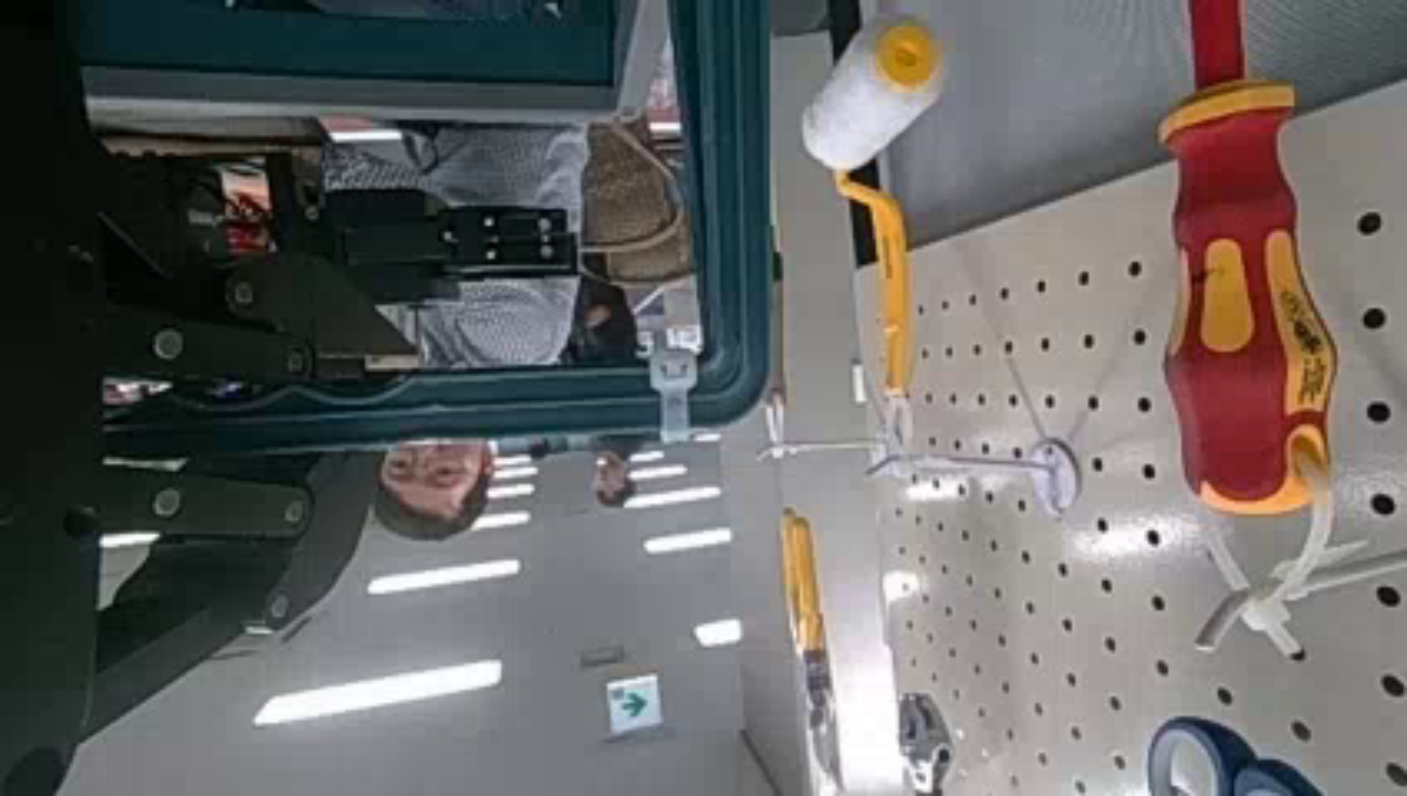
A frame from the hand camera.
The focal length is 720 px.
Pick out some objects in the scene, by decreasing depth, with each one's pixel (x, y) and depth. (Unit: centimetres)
green exit sign: [635, 704], 299.1 cm
yellow handled tool: [801, 582], 49.5 cm
metal pegboard hook: [1053, 469], 35.9 cm
white paint roller: [887, 74], 28.8 cm
blue tape roll: [1222, 747], 19.0 cm
red yellow screwdriver: [1252, 359], 15.9 cm

